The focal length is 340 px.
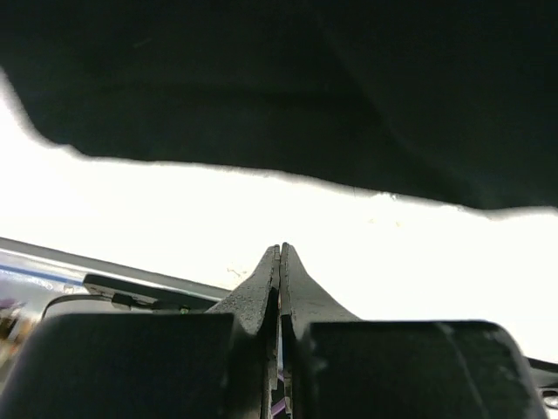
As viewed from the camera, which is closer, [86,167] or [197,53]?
[197,53]

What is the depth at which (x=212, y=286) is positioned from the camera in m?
0.309

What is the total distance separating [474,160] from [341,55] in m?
0.059

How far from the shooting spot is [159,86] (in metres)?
0.106

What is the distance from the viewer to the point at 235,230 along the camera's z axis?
19.8 cm

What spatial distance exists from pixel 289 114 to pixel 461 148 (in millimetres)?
57

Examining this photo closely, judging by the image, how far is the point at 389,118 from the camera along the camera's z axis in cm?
10.5

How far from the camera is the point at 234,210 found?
0.176m

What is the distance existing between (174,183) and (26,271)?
292 mm

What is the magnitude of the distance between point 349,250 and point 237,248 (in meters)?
0.071

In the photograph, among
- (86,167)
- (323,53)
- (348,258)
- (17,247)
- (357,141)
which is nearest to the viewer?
(323,53)

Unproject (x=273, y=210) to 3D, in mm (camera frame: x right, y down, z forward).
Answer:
(-5, 0, 170)

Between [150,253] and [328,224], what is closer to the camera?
[328,224]

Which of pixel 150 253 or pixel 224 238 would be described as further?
pixel 150 253

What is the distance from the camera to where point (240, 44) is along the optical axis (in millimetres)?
90

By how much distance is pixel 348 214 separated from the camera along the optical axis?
163 millimetres

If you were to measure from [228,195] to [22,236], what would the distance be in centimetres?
20.6

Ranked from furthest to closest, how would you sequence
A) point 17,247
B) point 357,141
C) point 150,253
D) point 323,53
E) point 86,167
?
point 17,247
point 150,253
point 86,167
point 357,141
point 323,53

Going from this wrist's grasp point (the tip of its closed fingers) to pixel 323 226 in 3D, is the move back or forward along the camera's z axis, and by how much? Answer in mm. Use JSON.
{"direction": "forward", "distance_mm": 28}

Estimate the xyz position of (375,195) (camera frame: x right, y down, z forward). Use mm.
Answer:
(39, -6, 146)

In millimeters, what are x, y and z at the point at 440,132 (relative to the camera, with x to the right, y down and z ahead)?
(49, -25, 106)

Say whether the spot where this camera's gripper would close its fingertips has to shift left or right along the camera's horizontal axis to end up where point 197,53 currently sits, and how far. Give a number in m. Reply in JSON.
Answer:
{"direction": "left", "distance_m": 0.022}

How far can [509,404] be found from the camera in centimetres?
2.9

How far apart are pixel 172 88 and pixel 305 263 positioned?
14.7 centimetres

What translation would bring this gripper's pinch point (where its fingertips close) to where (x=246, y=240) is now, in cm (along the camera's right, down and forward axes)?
(-2.1, -0.1, 5.8)

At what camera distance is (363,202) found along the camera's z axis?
0.152 meters

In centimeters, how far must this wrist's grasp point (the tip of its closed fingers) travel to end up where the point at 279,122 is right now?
6.0
